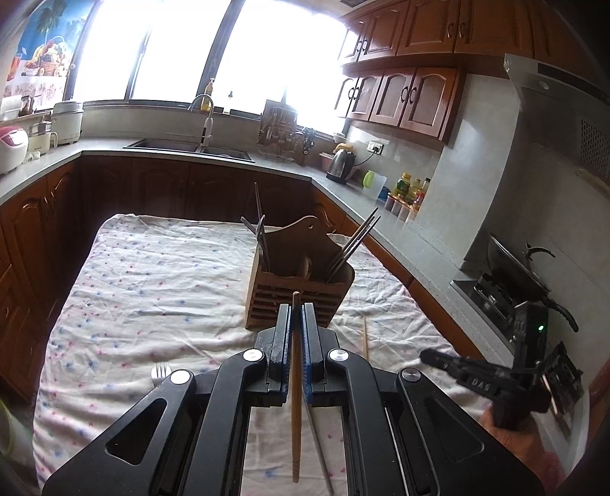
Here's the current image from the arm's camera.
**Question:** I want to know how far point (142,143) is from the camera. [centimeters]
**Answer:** Roughly 120.5 centimeters.

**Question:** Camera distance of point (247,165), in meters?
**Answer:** Roughly 1.225 meters.

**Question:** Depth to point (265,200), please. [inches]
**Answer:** Roughly 54.0 inches.

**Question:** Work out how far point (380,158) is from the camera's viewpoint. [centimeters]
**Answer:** Roughly 159.6 centimeters.

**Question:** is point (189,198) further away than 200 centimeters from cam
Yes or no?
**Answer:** No.

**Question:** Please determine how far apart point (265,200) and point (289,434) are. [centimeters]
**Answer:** Roughly 126.8 centimeters.

